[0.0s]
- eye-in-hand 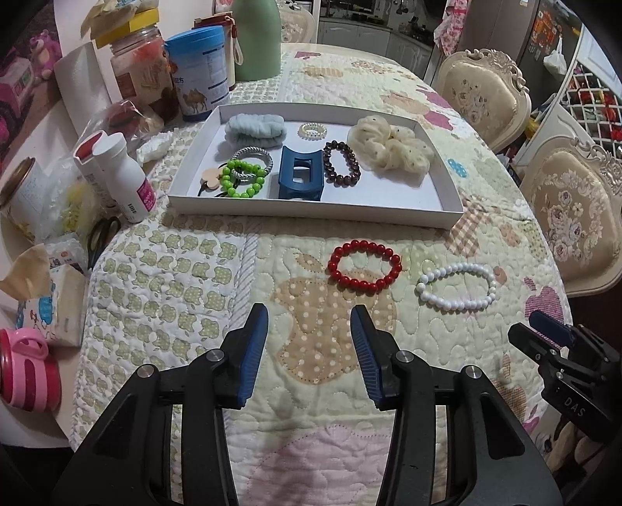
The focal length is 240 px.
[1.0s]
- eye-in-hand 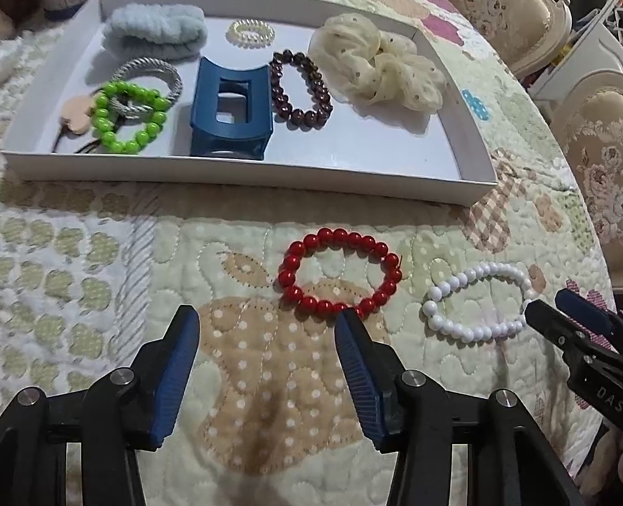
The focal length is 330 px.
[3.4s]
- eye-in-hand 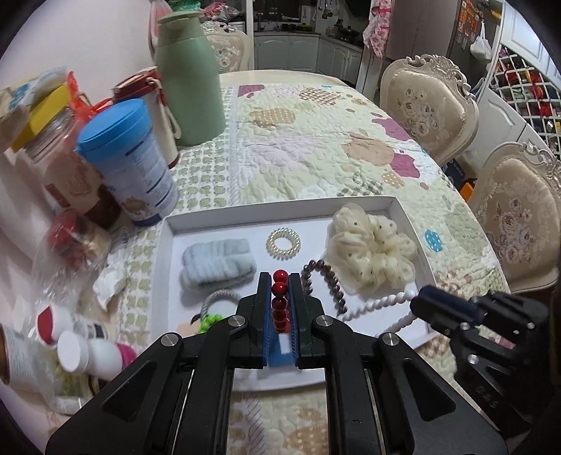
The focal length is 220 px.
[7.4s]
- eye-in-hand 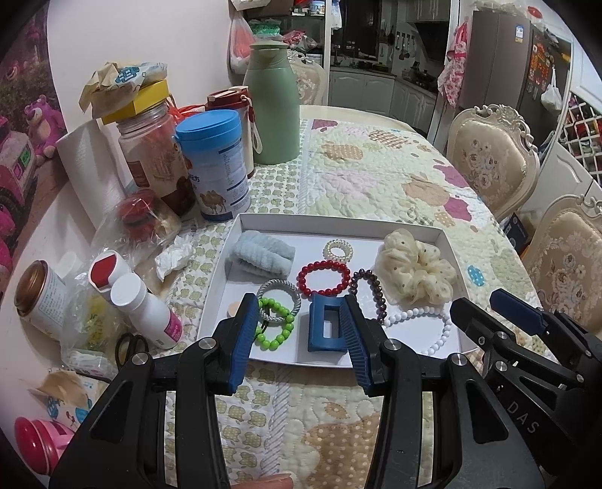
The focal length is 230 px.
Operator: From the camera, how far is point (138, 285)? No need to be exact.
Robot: 18 cm
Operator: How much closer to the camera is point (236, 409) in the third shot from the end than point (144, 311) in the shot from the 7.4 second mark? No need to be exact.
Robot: 4 cm
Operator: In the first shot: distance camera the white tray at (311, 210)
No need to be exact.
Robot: 24 cm
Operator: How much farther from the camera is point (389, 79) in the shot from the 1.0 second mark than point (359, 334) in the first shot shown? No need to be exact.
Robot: 12 cm
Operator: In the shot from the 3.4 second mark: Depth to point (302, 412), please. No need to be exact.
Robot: 17 cm
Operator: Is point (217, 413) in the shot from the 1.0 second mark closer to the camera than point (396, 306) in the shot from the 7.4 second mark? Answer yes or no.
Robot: yes
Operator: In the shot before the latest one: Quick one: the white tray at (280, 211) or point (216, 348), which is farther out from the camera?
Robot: the white tray at (280, 211)
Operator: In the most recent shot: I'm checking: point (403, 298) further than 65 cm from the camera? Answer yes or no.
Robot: no
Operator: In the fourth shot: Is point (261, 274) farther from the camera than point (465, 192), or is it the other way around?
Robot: point (465, 192)
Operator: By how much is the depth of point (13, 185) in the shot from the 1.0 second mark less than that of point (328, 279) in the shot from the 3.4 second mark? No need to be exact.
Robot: 10 cm
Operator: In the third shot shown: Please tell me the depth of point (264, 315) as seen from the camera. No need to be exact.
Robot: 8 cm
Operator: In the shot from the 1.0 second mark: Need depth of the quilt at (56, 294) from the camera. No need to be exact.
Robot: 14 cm
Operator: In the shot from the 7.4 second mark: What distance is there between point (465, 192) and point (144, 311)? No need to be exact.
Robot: 67 cm
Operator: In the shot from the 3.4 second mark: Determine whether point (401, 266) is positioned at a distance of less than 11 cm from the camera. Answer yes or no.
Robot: no
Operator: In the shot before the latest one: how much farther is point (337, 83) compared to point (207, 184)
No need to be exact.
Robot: 30 cm
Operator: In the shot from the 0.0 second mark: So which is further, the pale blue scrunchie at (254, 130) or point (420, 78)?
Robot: point (420, 78)
